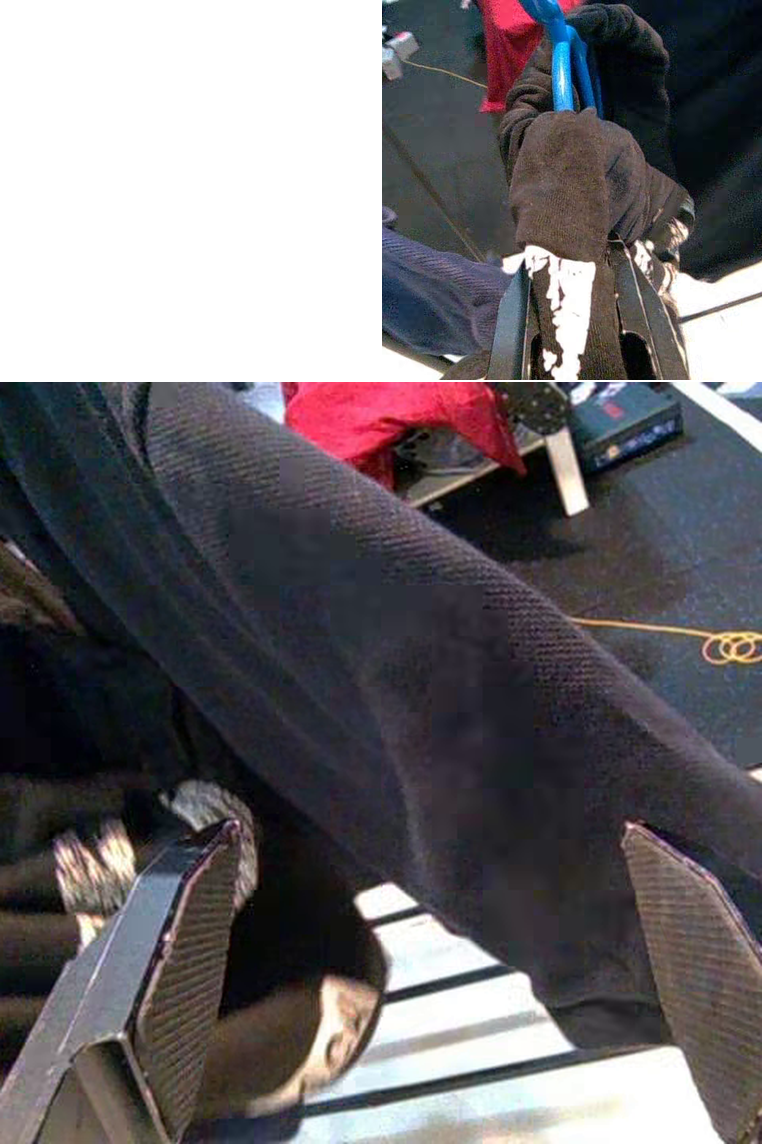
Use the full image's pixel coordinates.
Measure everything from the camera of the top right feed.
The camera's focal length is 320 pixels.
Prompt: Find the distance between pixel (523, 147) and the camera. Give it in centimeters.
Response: 9.6 centimetres

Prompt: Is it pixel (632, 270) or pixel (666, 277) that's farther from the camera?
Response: pixel (666, 277)

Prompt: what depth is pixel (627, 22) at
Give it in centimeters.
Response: 16.7 centimetres

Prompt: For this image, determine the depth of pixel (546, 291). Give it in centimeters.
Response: 7.2 centimetres

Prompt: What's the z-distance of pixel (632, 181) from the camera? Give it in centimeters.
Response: 9.9 centimetres

